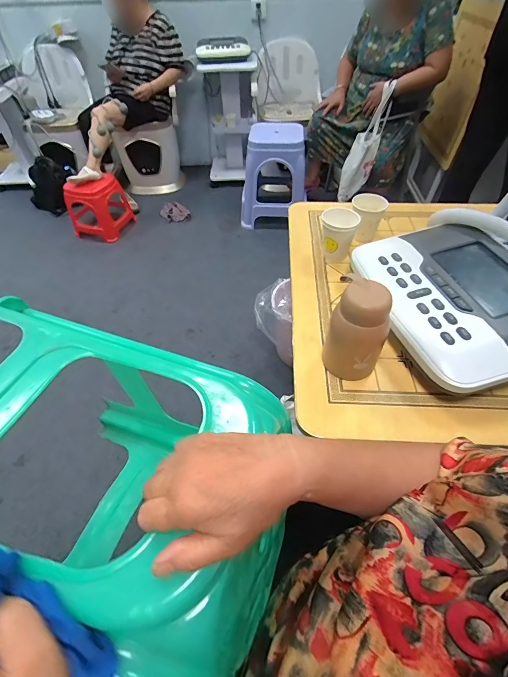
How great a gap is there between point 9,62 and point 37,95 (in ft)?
0.573

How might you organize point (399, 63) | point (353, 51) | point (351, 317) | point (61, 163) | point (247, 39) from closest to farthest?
point (351, 317)
point (399, 63)
point (353, 51)
point (247, 39)
point (61, 163)

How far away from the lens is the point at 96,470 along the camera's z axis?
3.603 feet

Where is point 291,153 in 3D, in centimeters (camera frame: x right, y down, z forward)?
(18.7, -91.6, 165.5)

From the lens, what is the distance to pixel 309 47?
1.741 m

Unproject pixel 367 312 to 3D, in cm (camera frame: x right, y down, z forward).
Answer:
(13.4, -3.0, 39.4)

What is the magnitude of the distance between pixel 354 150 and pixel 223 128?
0.849 meters

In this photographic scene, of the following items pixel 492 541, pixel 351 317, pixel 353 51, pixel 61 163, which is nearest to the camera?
pixel 492 541

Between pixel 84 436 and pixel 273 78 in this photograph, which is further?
pixel 273 78

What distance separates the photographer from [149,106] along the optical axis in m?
1.819

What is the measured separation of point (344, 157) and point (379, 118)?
26.1cm

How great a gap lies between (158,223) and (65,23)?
105.3cm

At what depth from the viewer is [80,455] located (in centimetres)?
112.9

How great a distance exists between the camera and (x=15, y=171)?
2161 mm

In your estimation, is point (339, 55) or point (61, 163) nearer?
point (339, 55)

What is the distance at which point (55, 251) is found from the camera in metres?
1.902

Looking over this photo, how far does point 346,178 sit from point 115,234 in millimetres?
1284

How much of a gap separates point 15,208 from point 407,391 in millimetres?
2590

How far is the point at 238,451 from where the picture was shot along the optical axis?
27.7 cm

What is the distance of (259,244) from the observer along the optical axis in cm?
188.1

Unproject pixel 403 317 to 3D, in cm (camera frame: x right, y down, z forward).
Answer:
(21.3, -2.9, 47.6)

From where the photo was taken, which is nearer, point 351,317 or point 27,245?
point 351,317

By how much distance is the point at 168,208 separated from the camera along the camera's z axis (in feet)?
6.803
